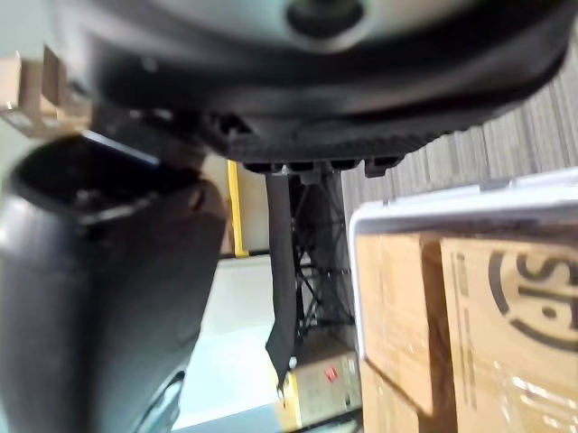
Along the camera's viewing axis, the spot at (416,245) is 32.6 cm out.
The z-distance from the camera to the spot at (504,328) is 24.0 cm.
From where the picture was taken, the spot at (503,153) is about 72.0 cm away.
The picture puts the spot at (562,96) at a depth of 57.5 cm.
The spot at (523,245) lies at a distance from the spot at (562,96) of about 61.4 cm.
